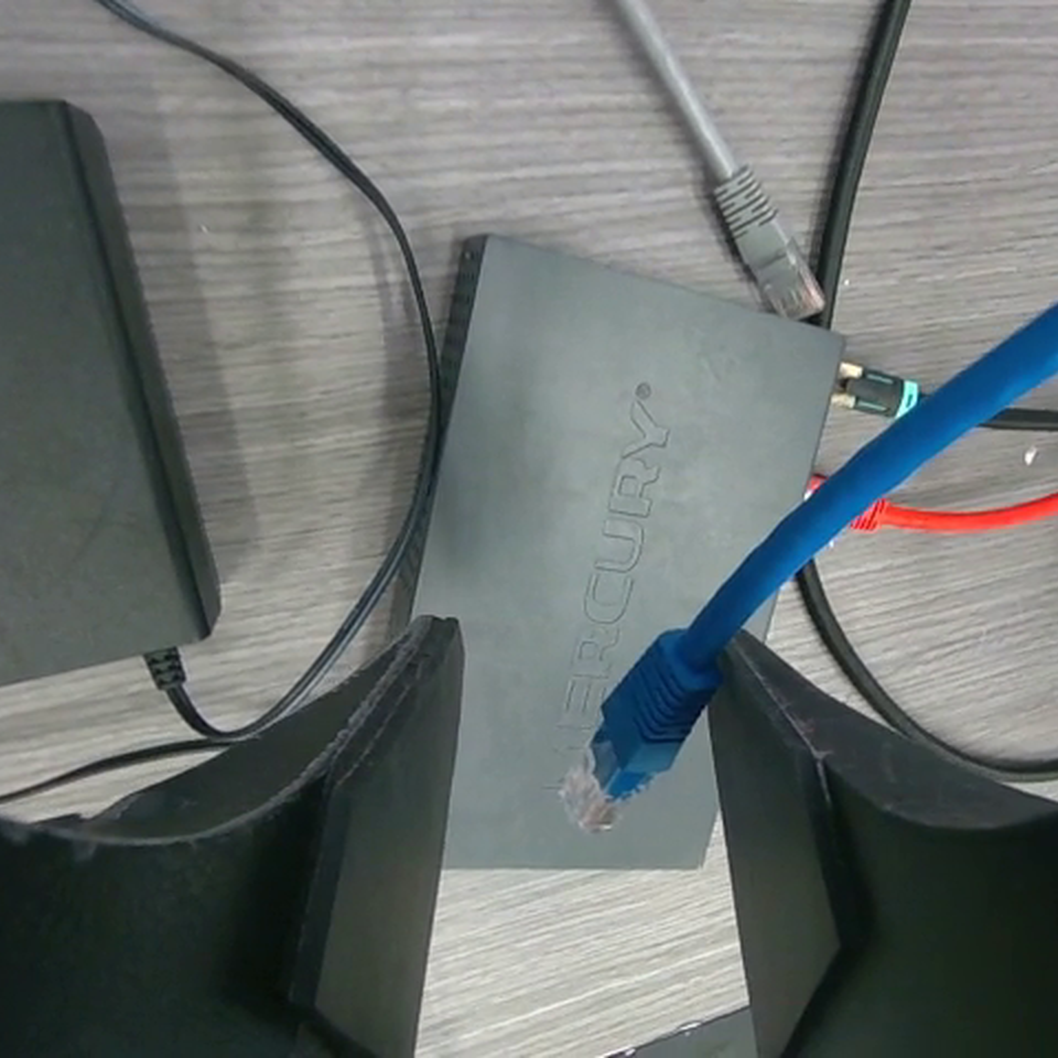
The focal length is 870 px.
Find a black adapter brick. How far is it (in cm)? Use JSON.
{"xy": [27, 397], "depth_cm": 15.7}
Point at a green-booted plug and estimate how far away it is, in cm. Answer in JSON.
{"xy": [880, 402], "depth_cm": 24.4}
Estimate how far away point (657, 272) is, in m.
0.23
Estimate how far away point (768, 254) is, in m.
0.23
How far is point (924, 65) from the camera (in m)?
0.24
